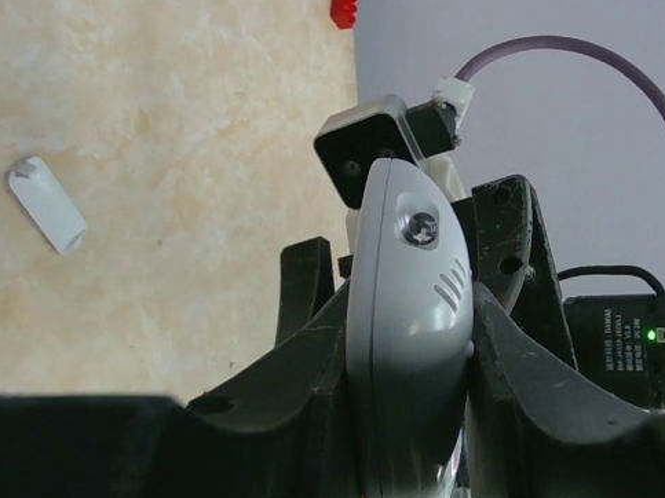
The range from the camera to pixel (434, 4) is 82 cm.
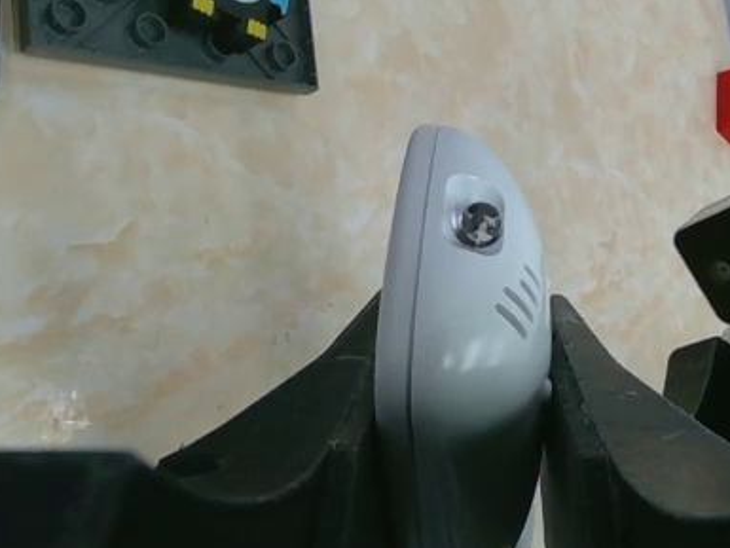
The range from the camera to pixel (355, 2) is 42 cm.
